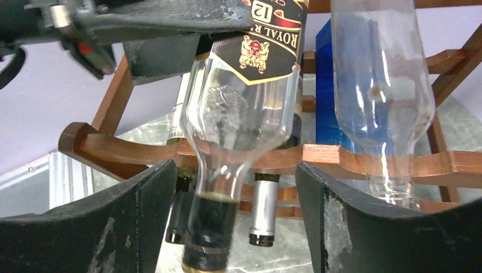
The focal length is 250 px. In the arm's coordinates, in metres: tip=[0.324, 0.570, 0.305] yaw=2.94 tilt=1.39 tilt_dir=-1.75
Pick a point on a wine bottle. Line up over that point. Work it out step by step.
Wine bottle: pixel (266, 181)
Where the gripper would land: (235, 166)
Error right in the image ≈ 0.011 m
Error up in the image ≈ 0.035 m, ignoring height (the point only appears below the landing spot because of the viewpoint)
Image right, in the arm's axes = (cos(yaw), sin(yaw)) = (cos(2.94), sin(2.94)) = (-0.980, 0.200)
Image up, in the arm's axes = (-sin(yaw), cos(yaw)) = (-0.200, -0.980)
Move = error right × image right + error up × image up = 0.011 × (-0.980, 0.200) + 0.035 × (-0.200, -0.980) = (-0.018, -0.032) m
New position = tip + move = (0.324, 0.570) + (-0.018, -0.032) = (0.306, 0.538) m
Length of the move = √((-0.018)² + (-0.032)²) = 0.037 m
Lined up before moving (within 0.02 m)? 0.037 ≥ 0.02, so no
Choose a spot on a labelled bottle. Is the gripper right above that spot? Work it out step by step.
Labelled bottle: pixel (181, 197)
Where the gripper would land: (235, 166)
Error right in the image ≈ -0.089 m
Error up in the image ≈ 0.023 m, ignoring height (the point only appears below the landing spot because of the viewpoint)
Image right, in the arm's axes = (cos(yaw), sin(yaw)) = (cos(2.94), sin(2.94)) = (-0.980, 0.200)
Image up, in the arm's axes = (-sin(yaw), cos(yaw)) = (-0.200, -0.980)
Move = error right × image right + error up × image up = -0.089 × (-0.980, 0.200) + 0.023 × (-0.200, -0.980) = (0.083, -0.040) m
New position = tip + move = (0.324, 0.570) + (0.083, -0.040) = (0.407, 0.530) m
Length of the move = √(0.083² + (-0.040)²) = 0.092 m
Lined up (within 0.02 m)? 0.092 ≥ 0.02, so no
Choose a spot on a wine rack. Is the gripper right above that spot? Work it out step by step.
Wine rack: pixel (449, 170)
Where the gripper would land: (235, 166)
Error right in the image ≈ 0.136 m
Error up in the image ≈ 0.001 m
Image right, in the arm's axes = (cos(yaw), sin(yaw)) = (cos(2.94), sin(2.94)) = (-0.980, 0.200)
Image up, in the arm's axes = (-sin(yaw), cos(yaw)) = (-0.200, -0.980)
Move = error right × image right + error up × image up = 0.136 × (-0.980, 0.200) + 0.001 × (-0.200, -0.980) = (-0.133, 0.026) m
New position = tip + move = (0.324, 0.570) + (-0.133, 0.026) = (0.191, 0.596) m
Length of the move = √((-0.133)² + 0.026²) = 0.136 m
Lined up (within 0.02 m)? 0.136 ≥ 0.02, so no
